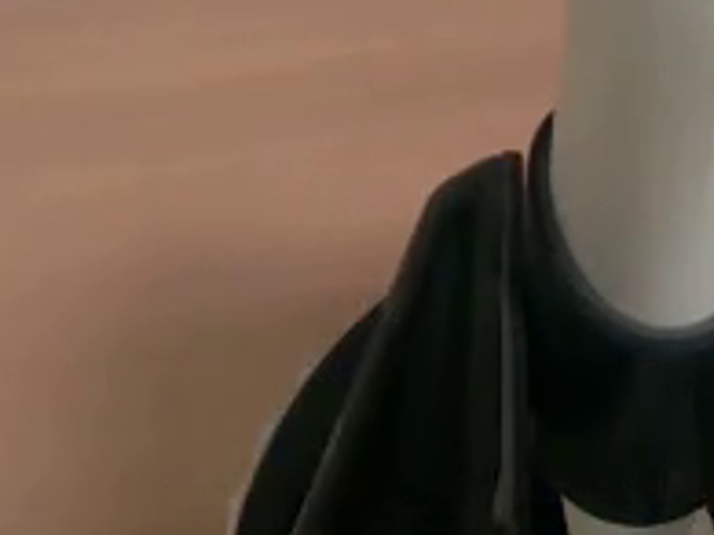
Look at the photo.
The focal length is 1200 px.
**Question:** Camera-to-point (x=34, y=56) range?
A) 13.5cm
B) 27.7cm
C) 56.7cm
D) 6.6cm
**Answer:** C

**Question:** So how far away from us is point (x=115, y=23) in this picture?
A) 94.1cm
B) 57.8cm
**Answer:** B

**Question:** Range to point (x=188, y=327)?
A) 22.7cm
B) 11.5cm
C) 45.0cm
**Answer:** C

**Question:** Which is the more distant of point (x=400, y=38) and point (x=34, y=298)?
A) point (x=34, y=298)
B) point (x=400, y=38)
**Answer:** B

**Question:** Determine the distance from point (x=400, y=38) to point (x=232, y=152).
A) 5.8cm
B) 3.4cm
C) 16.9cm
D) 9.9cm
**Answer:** D

